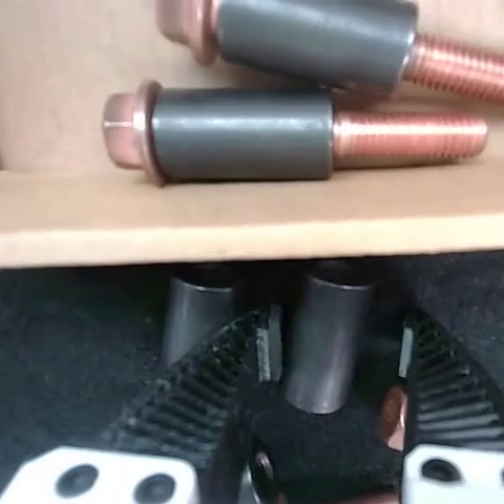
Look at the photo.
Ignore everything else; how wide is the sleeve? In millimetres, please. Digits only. 17
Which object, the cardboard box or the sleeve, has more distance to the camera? sleeve
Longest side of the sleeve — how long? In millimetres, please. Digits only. 40
